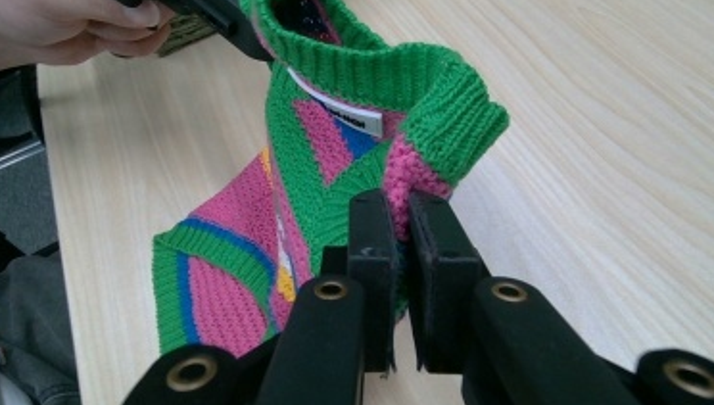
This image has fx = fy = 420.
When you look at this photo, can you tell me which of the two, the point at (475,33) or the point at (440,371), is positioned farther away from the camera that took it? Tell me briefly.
The point at (475,33) is farther.
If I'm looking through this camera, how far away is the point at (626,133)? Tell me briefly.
The camera is 26.0cm from the point at (626,133).
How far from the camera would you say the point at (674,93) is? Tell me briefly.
Close to 26.8cm.
